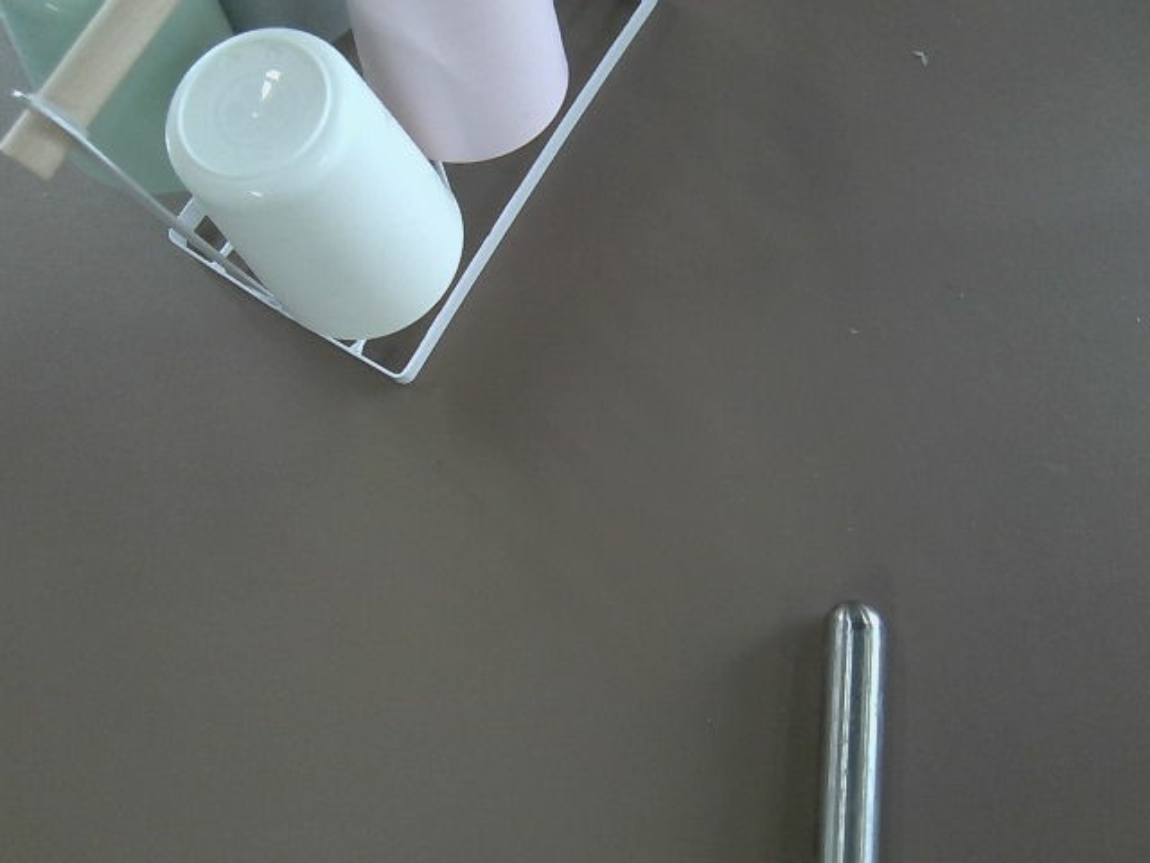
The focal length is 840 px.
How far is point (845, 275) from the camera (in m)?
0.380
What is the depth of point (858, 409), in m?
0.371
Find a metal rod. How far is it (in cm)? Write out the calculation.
Location: (856, 633)
Edges: (823, 732), (880, 734)
Span in pixels = √((880 - 823)² + (734 - 732)²) = 57 px
Real span ≈ 2.2 cm
Depth = focal length × real span / span in pixels = 840 × 2.2 / 57 = 32.4 cm
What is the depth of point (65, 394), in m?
0.388
